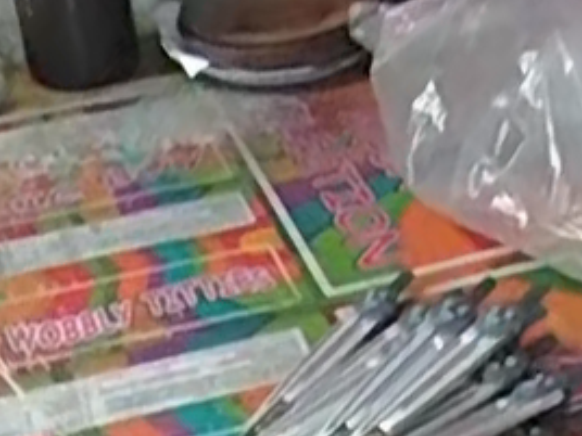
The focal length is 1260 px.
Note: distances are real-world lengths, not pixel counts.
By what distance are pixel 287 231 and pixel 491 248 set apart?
9.5cm

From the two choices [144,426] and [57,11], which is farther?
[57,11]

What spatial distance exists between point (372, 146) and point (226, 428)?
0.213 metres

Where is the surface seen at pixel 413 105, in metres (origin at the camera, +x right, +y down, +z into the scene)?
(0.059, -0.055, 0.613)

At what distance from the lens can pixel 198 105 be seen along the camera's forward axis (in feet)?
2.294

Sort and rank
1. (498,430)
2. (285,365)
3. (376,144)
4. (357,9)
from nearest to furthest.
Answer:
(498,430) → (285,365) → (376,144) → (357,9)

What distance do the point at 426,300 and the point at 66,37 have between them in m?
0.305

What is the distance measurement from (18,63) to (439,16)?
26.9 centimetres

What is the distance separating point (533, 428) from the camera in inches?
17.19

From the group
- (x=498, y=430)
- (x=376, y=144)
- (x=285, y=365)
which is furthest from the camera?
(x=376, y=144)

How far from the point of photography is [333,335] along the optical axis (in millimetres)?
498

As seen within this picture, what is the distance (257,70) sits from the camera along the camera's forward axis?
718mm

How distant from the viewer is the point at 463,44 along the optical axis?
0.619 m

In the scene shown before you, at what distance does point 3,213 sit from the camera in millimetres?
610

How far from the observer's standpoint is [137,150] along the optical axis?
2.165 ft

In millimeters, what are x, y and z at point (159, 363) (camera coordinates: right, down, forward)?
(-52, 57, 496)

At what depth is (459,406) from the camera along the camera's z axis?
44.6 cm

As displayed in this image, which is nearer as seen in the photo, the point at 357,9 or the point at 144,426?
the point at 144,426

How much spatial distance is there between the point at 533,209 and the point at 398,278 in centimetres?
6.2

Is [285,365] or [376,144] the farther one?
[376,144]

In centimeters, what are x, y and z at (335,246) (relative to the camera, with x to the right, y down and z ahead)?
(2.0, 1.3, 56.5)

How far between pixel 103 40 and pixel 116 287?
22.4 centimetres

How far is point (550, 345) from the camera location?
1.566 ft
